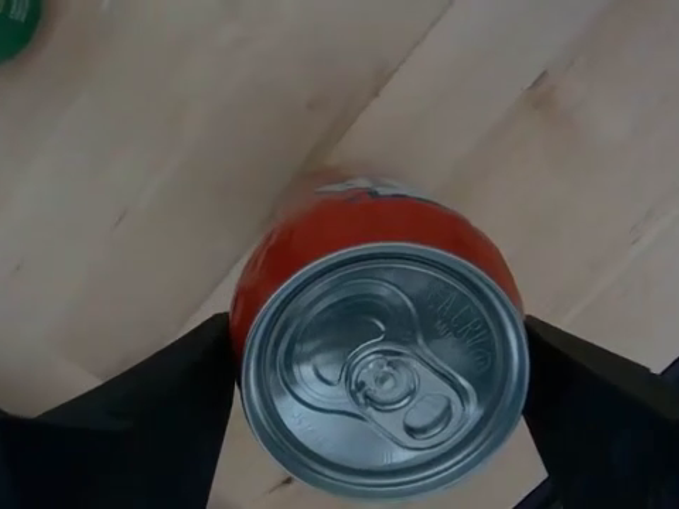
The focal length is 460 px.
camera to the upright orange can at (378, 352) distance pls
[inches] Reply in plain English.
Looks like 3.4 in.
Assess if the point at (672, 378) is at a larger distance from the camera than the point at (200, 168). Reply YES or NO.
YES
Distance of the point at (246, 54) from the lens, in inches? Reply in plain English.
The camera is 7.2 in from the point at (246, 54).
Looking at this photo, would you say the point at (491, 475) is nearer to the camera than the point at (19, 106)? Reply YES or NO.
NO
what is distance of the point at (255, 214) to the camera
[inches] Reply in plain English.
I'd say 7.9 in.
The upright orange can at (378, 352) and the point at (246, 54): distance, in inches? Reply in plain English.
Straight line: 5.7 in.
